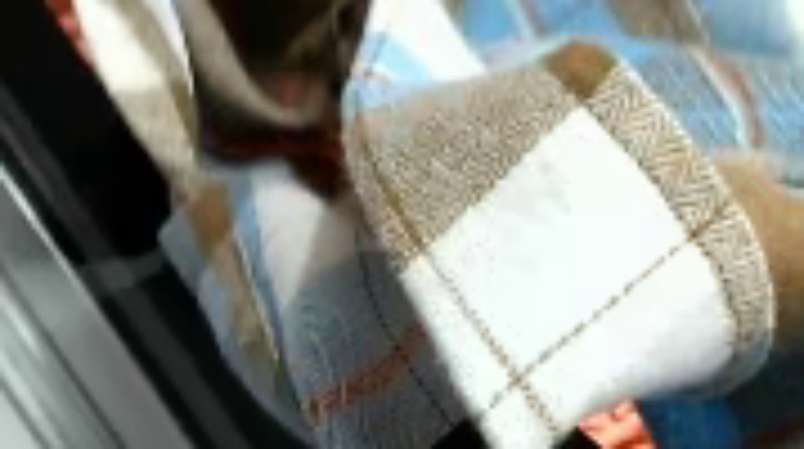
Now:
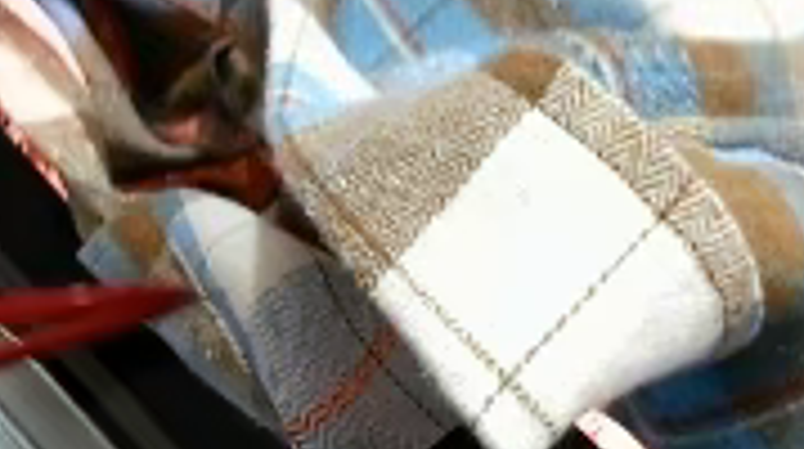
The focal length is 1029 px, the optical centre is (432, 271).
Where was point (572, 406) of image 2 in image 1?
moved
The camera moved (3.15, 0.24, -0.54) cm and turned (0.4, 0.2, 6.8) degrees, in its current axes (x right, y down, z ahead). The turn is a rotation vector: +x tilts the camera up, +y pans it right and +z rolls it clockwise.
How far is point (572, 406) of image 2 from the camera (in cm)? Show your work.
Match in image 1: it moved, so can't triangulate
Estimated depth ≈ 12.9 cm
